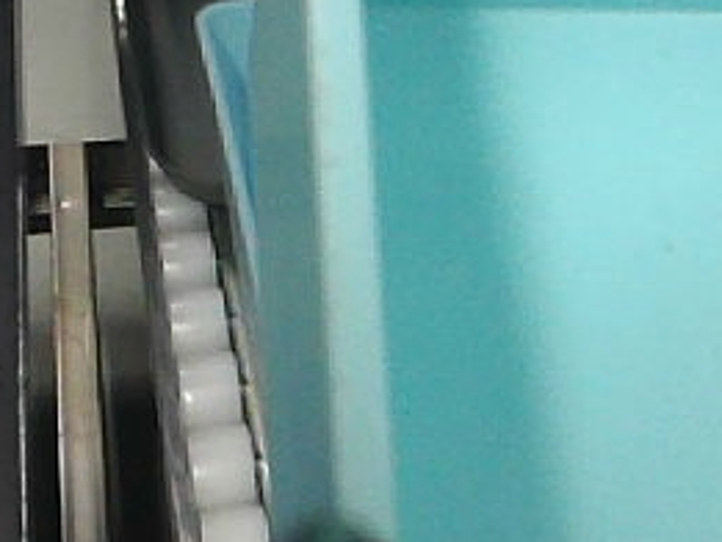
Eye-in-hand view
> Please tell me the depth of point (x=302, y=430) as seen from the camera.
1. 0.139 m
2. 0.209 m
1
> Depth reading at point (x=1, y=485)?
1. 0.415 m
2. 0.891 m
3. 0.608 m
1
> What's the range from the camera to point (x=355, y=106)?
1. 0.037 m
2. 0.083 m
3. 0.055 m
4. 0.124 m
4
